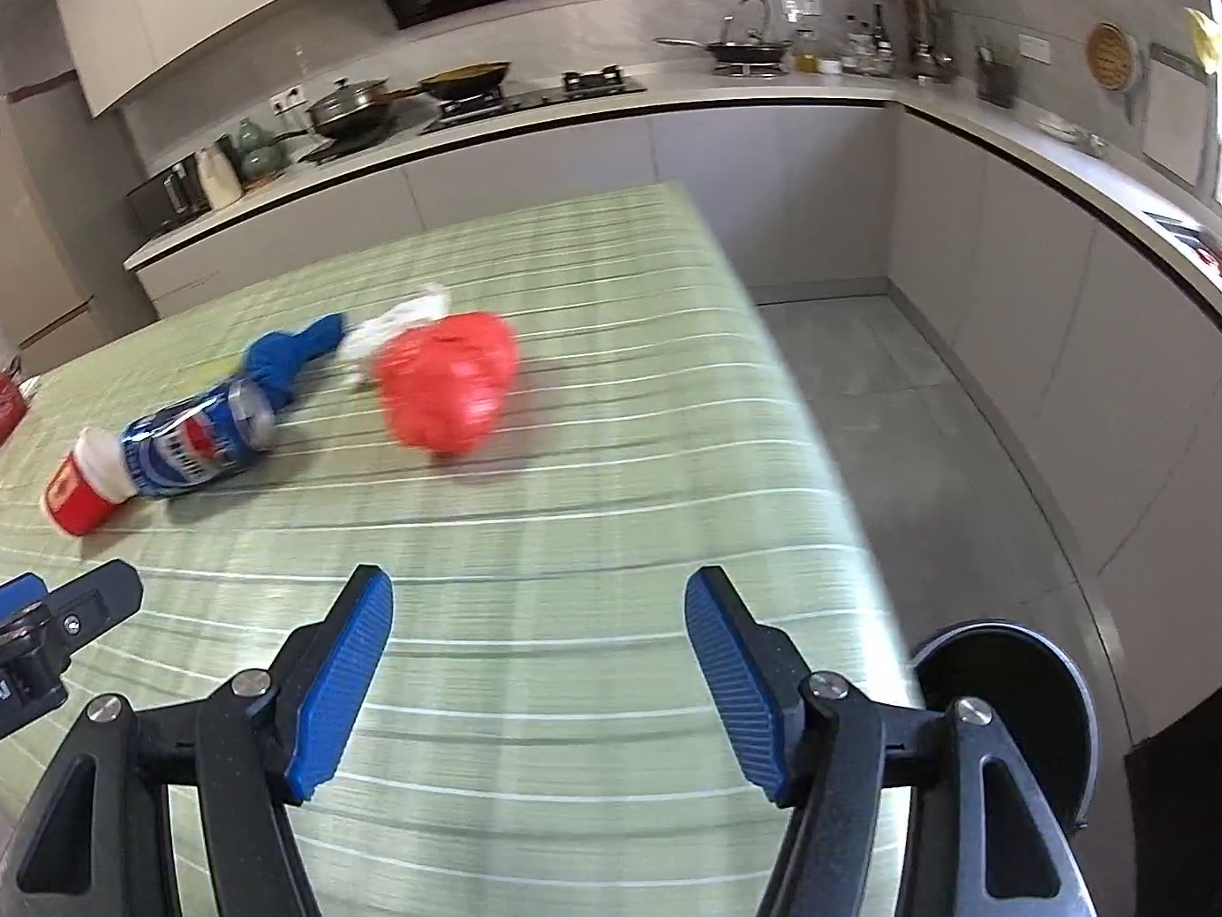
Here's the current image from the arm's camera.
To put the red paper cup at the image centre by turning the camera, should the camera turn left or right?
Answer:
Left.
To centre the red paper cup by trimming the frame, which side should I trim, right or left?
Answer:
Right.
